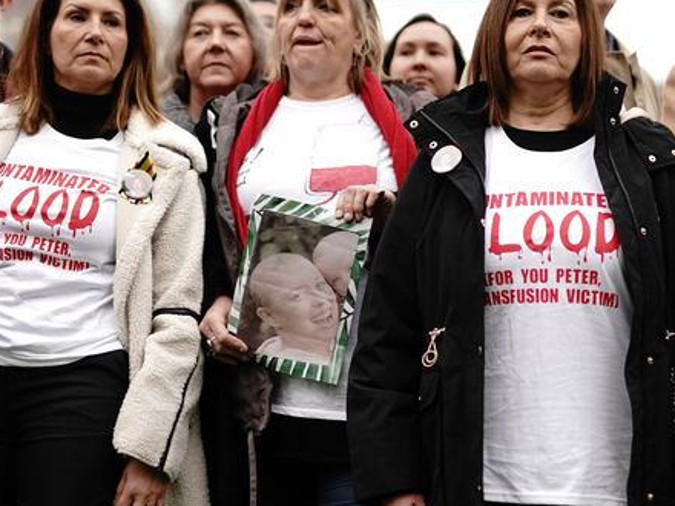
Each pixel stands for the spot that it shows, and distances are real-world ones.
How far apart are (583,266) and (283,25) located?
145 centimetres

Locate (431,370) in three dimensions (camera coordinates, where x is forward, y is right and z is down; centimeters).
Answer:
(346, 25, 31)

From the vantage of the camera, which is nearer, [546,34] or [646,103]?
[546,34]

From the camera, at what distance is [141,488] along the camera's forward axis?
390 centimetres

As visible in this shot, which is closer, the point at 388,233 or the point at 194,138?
the point at 388,233

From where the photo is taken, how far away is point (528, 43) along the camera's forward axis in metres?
3.66

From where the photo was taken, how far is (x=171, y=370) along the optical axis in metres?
3.93

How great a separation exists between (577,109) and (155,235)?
137 centimetres

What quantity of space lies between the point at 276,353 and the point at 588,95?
3.93ft

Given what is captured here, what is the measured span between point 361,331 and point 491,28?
37.9 inches

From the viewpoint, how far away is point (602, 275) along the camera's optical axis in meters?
3.42

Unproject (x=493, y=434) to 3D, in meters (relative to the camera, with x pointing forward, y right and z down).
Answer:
(3.46, 0.41, 0.48)

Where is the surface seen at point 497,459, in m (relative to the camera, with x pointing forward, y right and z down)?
(3.44, 0.42, 0.54)

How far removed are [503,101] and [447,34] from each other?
334cm

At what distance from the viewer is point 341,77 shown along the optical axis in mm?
4290

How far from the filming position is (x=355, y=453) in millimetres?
3485

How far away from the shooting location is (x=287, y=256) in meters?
3.97

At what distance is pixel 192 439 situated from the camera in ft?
13.6

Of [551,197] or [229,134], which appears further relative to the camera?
[229,134]

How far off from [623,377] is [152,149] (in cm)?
167

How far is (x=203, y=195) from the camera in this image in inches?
168
